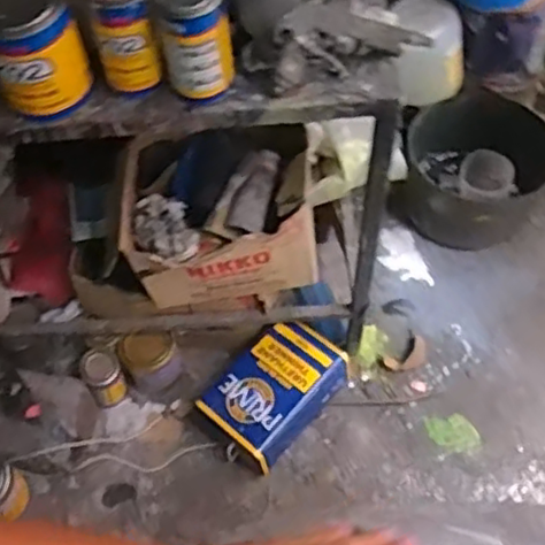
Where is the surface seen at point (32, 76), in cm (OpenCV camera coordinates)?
(-26.3, -21.5, 80.2)

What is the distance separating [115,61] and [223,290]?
507 mm

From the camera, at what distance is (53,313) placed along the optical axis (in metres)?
1.434

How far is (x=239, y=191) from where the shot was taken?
3.793ft

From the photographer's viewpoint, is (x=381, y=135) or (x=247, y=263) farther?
(x=247, y=263)

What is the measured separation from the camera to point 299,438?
55.85 inches

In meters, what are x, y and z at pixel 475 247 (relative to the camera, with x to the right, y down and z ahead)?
(0.434, -0.053, 1.615)

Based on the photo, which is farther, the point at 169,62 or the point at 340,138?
the point at 340,138

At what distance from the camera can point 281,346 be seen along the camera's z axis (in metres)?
1.405

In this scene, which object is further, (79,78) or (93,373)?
(93,373)

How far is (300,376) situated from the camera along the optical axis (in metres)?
1.378

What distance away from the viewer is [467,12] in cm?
144.8

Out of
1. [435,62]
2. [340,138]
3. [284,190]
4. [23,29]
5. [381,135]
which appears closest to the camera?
[23,29]

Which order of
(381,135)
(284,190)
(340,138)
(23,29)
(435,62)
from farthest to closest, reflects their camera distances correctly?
(435,62) > (340,138) > (284,190) > (381,135) > (23,29)

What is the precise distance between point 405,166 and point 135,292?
593 mm

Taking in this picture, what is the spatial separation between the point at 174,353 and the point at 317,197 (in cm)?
39.8

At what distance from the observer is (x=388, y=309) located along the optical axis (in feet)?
5.053

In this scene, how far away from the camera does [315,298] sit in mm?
1321

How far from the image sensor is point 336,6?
81.9 centimetres

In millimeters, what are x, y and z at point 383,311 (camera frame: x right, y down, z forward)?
(228, 79, 1542)

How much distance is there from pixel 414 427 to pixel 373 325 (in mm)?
215

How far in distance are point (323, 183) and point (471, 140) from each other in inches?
17.86

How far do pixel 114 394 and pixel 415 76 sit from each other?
850 millimetres
